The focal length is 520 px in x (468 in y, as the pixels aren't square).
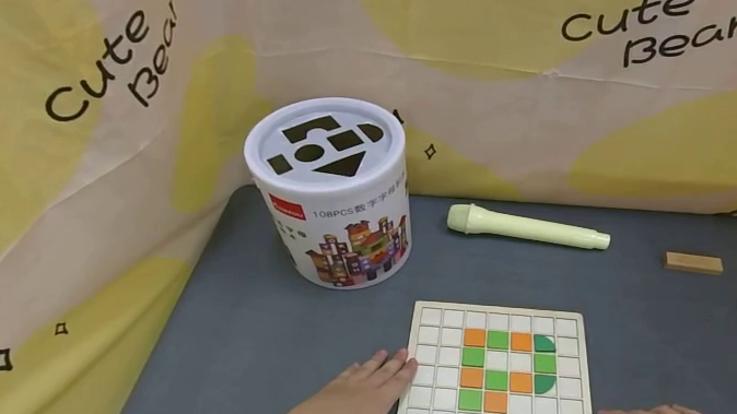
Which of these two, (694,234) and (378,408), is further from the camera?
(694,234)

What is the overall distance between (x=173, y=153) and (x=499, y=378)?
19.08 inches

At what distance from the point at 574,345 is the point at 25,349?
1.923ft

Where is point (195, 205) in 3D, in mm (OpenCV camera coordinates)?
(-233, -1, 743)

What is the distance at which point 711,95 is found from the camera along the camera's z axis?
56.4 cm

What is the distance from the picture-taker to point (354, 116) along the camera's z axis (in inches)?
25.77

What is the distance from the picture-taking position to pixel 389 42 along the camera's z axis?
623mm

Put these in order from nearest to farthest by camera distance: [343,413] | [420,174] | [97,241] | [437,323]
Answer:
1. [343,413]
2. [97,241]
3. [437,323]
4. [420,174]

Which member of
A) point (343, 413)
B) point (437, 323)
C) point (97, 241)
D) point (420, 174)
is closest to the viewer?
point (343, 413)

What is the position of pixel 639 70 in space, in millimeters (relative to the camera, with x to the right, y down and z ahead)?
(305, -172, 561)

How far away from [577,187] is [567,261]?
12.0 centimetres

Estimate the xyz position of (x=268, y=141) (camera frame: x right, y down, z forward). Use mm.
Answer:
(-114, -84, 628)

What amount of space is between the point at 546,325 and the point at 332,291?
0.956 feet

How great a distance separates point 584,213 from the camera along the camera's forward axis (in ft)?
2.47

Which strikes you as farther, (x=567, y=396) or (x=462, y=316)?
(x=462, y=316)

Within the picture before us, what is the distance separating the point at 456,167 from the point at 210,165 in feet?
1.13

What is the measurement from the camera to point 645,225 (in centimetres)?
74.1

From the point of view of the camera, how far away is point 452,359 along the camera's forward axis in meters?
0.62

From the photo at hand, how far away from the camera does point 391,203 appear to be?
620mm

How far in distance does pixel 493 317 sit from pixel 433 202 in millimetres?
227

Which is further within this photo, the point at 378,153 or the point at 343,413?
the point at 378,153

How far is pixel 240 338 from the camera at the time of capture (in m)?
0.68

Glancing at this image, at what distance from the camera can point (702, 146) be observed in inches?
24.13
